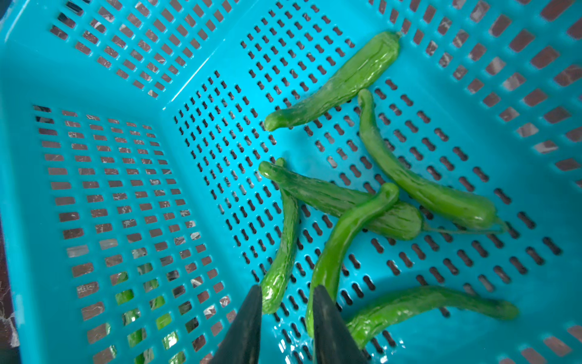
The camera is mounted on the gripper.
how much to nudge the hand left or right for the teal basket at (94,79) -> The left/right displacement of the teal basket at (94,79) relative to the tool tip is 16.4cm left.
Before grasping, in my camera's picture, do I need to go up or down to point straight at the teal basket at (94,79)? -> In the wrist camera frame, the gripper points at the teal basket at (94,79) by going up.
how far ahead of the gripper tips is the teal basket at (94,79) along its axis -> The approach depth from the fingertips to the teal basket at (94,79) is about 12.7cm.
